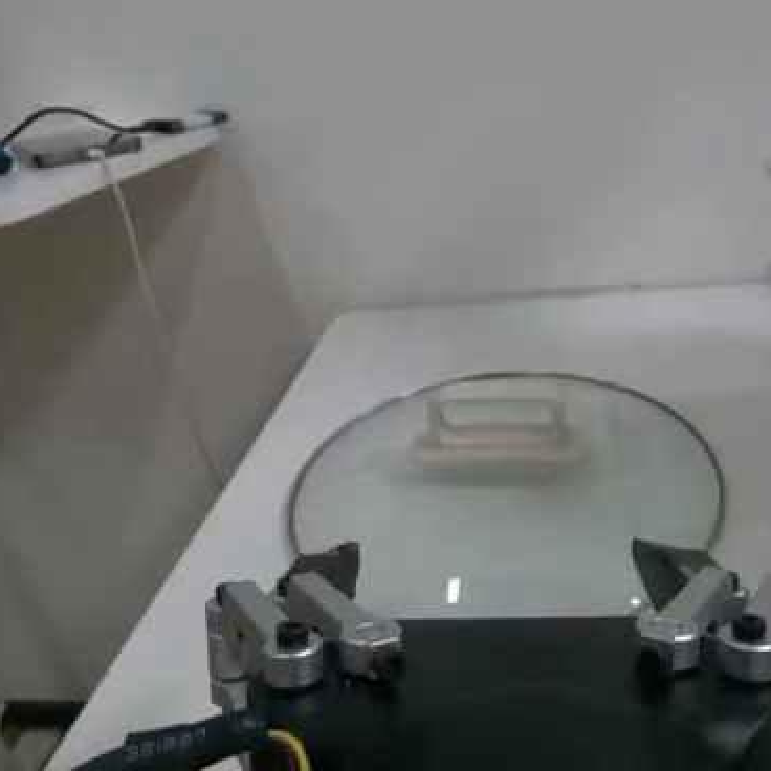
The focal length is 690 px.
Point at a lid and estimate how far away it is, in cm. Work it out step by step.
Location: (495, 482)
Endpoints: (290, 496), (721, 496)
Apparent size = 721 - 290 = 431 px
True size ~ 28.0 cm
Distance = focal length * true size / apparent size = 690 * 28.0 / 431 = 44.8 cm
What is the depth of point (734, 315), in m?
0.654
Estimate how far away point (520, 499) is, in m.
0.442
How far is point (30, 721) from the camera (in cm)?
122.9
